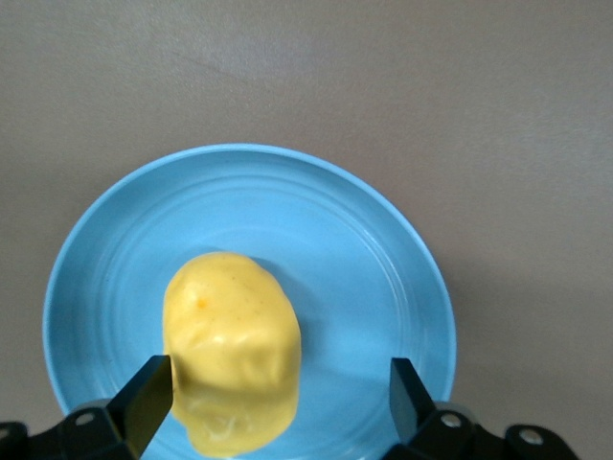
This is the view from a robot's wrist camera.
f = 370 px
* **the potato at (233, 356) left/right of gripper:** left
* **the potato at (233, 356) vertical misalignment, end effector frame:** up: 1.1cm
